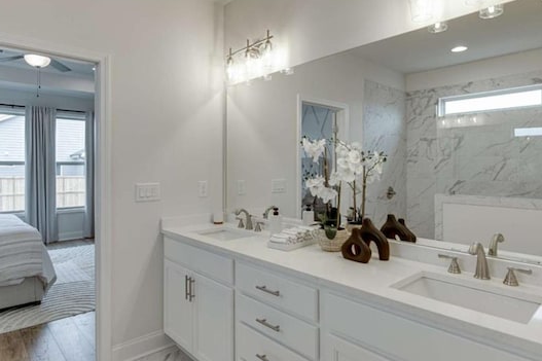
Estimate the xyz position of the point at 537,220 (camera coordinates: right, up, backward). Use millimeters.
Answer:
(1078, -161, -1457)

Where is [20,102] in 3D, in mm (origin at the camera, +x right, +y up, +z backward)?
(-4151, 1293, -5683)

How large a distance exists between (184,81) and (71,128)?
4682mm

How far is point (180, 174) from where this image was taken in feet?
8.76

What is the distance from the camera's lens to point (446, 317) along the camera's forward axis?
1113mm

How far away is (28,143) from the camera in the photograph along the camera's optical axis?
574 cm

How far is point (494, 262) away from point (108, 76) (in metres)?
2.39

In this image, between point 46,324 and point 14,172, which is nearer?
point 46,324

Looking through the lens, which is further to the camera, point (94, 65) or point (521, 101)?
point (94, 65)

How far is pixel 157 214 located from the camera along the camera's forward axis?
2.56m

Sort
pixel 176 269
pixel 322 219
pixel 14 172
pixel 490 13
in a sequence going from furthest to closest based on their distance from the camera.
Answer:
pixel 14 172 → pixel 176 269 → pixel 322 219 → pixel 490 13

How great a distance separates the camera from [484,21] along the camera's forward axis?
1516 mm

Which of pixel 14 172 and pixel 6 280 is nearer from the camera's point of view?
pixel 6 280

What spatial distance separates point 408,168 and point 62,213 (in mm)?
6279

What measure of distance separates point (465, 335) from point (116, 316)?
2144mm

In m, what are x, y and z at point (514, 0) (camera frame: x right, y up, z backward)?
(0.98, 0.73, -1.42)

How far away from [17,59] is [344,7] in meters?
4.22

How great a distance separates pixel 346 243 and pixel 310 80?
1.08 meters

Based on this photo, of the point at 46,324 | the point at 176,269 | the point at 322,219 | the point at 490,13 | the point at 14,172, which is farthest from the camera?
the point at 14,172

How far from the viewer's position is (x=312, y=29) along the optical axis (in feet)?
7.25

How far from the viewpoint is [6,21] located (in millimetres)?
1924

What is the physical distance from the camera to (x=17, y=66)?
5.06m

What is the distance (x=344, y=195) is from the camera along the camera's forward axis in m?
2.05
